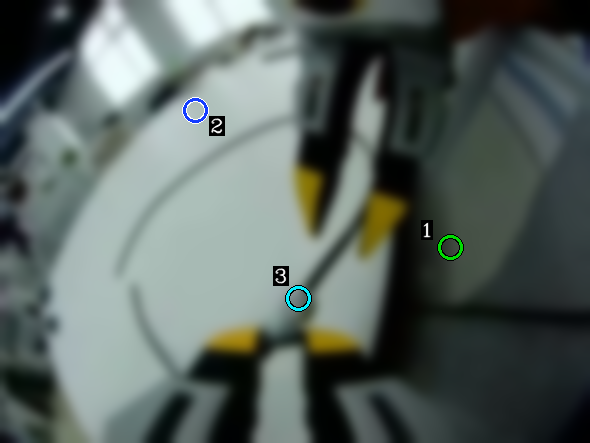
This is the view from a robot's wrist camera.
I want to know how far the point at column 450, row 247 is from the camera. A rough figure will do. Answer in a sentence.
From the viewpoint of this photo, the point at column 450, row 247 is 20 cm away.
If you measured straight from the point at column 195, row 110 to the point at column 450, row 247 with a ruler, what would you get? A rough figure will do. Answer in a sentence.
Going straight from the point at column 195, row 110 to the point at column 450, row 247 covers 87 cm.
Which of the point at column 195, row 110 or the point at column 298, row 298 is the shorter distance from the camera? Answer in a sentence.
In the comparison between the point at column 195, row 110 and the point at column 298, row 298, the closer to the camera is the point at column 298, row 298.
